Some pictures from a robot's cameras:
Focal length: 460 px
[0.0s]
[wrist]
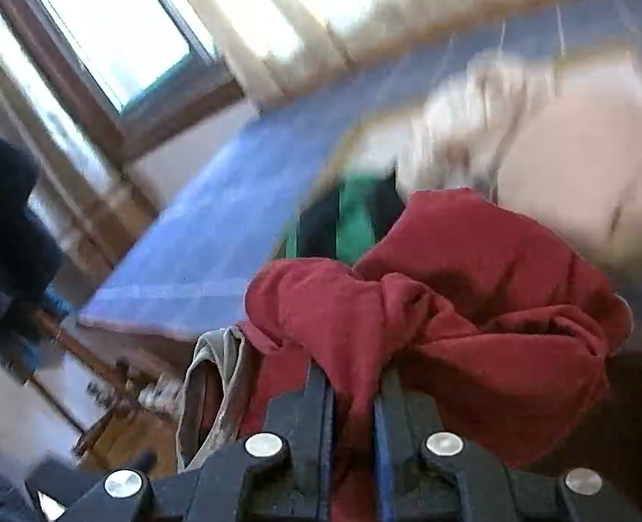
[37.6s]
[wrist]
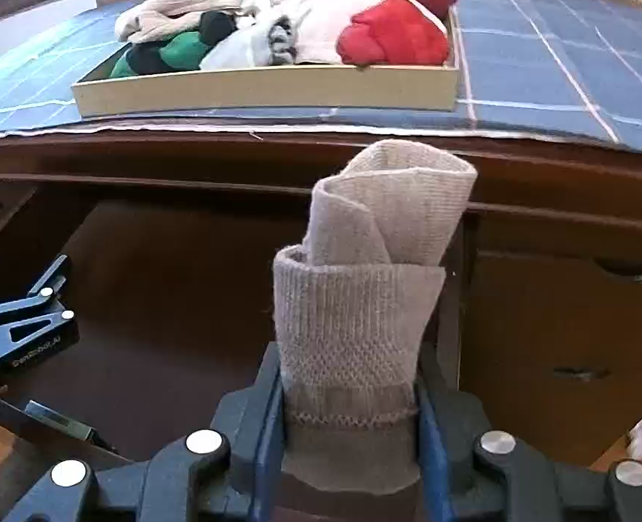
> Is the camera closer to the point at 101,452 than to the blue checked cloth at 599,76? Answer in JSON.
{"answer": true}
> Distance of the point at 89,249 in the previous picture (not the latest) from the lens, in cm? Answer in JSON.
{"answer_cm": 151.2}
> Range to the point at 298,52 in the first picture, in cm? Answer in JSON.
{"answer_cm": 78.8}
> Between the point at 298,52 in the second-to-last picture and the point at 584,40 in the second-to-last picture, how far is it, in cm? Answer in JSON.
{"answer_cm": 52.9}
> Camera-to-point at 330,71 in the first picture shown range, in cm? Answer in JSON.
{"answer_cm": 79.4}
